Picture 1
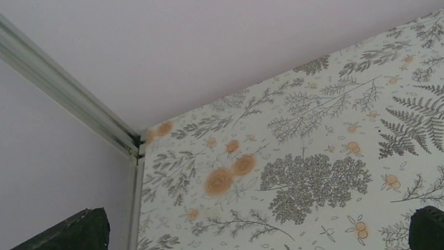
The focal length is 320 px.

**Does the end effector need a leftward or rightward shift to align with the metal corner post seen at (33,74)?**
left

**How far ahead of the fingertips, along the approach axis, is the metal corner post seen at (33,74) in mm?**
325

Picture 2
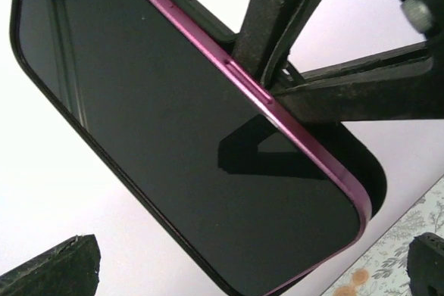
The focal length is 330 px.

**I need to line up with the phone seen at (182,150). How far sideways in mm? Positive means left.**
24

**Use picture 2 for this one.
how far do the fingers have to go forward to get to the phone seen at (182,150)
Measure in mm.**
29

